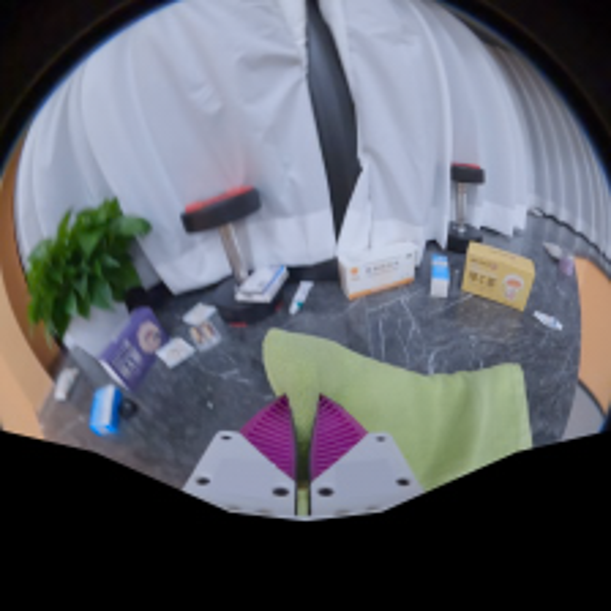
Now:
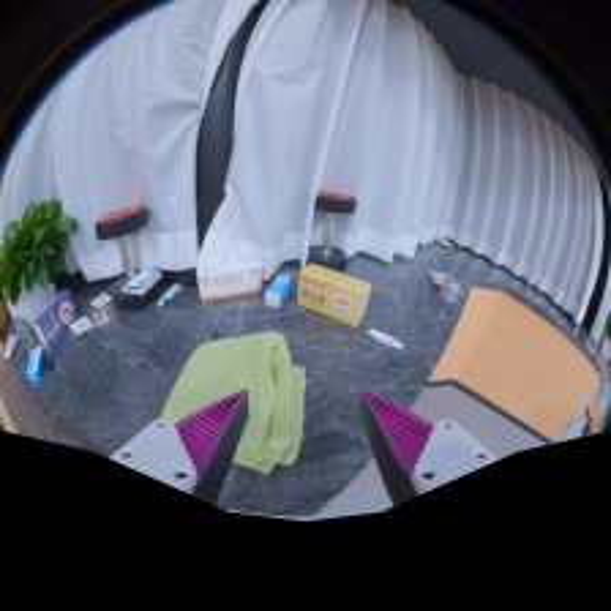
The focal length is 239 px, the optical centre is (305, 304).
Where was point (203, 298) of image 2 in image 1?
[350, 295]
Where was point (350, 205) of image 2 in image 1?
[480, 176]
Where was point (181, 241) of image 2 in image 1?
[312, 225]
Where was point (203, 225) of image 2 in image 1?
[338, 202]
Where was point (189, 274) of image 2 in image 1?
[325, 266]
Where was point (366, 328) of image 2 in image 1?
[531, 311]
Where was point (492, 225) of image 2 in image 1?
[566, 191]
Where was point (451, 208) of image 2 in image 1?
[531, 176]
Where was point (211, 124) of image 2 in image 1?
[320, 83]
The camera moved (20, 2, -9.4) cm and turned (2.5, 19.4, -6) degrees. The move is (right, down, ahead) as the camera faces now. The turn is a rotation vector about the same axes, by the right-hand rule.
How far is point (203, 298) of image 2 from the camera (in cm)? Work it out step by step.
Match in image 1: (350, 295)
Lens distortion: too large to triangulate
Depth by eye ≈ 59.8 cm
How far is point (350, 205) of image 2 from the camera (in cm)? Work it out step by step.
Match in image 1: (480, 176)
Lens distortion: too large to triangulate
Depth by eye ≈ 69.3 cm
